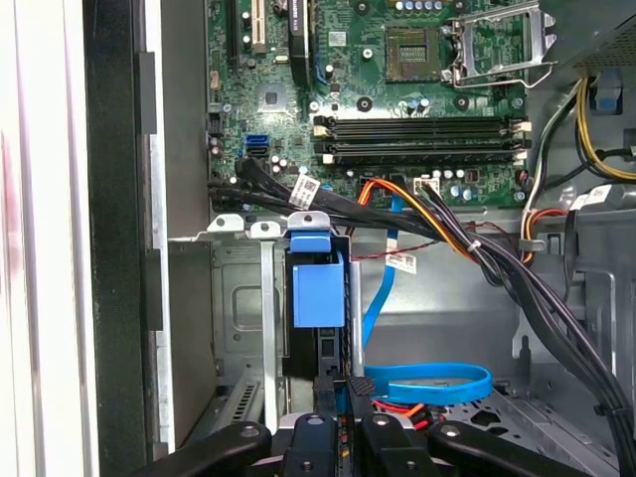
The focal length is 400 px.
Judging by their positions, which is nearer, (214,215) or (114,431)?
(114,431)

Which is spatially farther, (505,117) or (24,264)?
(24,264)

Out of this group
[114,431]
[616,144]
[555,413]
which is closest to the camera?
[114,431]

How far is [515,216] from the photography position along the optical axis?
31.1 centimetres

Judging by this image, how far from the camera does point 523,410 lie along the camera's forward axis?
28.4 cm

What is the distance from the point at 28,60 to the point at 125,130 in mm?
267

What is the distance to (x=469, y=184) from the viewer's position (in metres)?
0.303

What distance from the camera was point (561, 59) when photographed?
270mm

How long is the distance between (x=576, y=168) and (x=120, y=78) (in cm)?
32.7

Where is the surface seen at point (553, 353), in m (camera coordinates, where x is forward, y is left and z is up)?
(0.203, -0.123, -0.057)

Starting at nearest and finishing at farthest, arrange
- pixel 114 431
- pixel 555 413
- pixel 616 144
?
pixel 114 431, pixel 555 413, pixel 616 144

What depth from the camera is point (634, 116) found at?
0.314 metres

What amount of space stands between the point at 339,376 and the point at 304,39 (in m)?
0.191

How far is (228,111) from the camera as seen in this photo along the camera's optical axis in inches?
11.90

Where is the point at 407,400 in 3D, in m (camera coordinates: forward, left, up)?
(0.161, -0.038, -0.065)

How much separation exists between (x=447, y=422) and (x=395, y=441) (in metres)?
0.021

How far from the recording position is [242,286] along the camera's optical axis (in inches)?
12.54

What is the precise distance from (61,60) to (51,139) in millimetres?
66

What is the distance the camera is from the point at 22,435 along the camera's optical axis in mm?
325

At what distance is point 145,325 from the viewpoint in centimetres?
15.1

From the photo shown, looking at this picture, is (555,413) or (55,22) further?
(55,22)

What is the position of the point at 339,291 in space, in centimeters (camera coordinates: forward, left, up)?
(16.5, -1.0, -2.0)

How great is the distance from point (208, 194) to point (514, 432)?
0.264 metres
